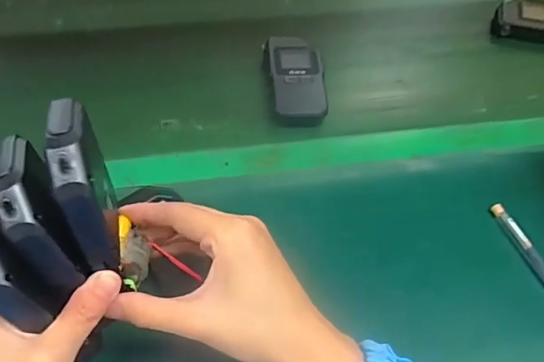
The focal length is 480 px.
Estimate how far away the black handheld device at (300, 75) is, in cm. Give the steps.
Endpoints: (290, 37), (302, 125)
Physical span ~ 9.4 cm
Span in pixels = sqrt((302 - 290)**2 + (125 - 37)**2) = 89 px
Distance from the camera = focal length * physical span / span in pixels = 480 * 9.4 / 89 = 50.7 cm
